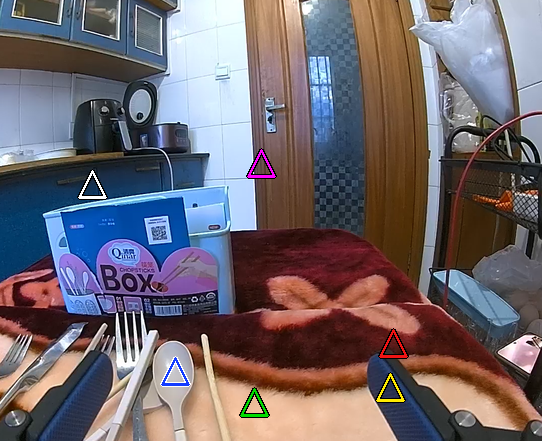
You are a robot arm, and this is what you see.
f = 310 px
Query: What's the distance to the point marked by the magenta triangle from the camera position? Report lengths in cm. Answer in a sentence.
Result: The point marked by the magenta triangle is at a depth of 154.3 cm.
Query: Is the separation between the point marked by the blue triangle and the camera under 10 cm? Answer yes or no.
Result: no
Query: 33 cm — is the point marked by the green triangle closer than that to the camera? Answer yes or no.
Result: yes
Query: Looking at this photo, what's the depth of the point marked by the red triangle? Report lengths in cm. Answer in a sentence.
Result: From where the picture was taken, the point marked by the red triangle is about 21.2 cm away.
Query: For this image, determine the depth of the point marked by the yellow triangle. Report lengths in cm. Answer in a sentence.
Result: The point marked by the yellow triangle lies at roughly 8.4 cm from the camera.
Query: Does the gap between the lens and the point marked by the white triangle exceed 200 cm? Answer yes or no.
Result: no
